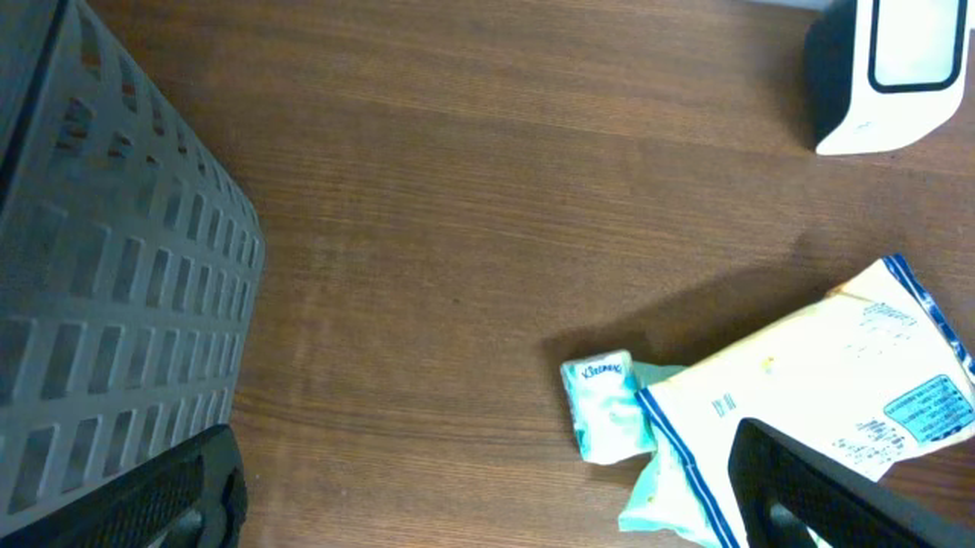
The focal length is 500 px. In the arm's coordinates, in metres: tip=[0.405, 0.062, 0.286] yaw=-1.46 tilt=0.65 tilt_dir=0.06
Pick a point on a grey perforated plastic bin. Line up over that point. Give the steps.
Grey perforated plastic bin: at (133, 241)
Going straight down, the gripper lands at: (472, 391)
Offset right in the picture ≈ -0.145 m
Offset up in the picture ≈ 0.067 m
Picture right, in the arm's axes = (cos(yaw), sin(yaw)) = (cos(-1.46), sin(-1.46)) = (0.111, -0.994)
Picture up, in the arm's axes = (-sin(yaw), cos(yaw)) = (0.994, 0.111)
Move = offset right × picture right + offset up × picture up = -0.145 × (0.111, -0.994) + 0.067 × (0.994, 0.111) = (0.051, 0.152) m
New position = tip + move = (0.405, 0.062) + (0.051, 0.152) = (0.456, 0.214) m
Length of the move = √(0.051² + 0.152²) = 0.160 m
Lined up already (within 0.02 m)? 0.160 ≥ 0.02, so no
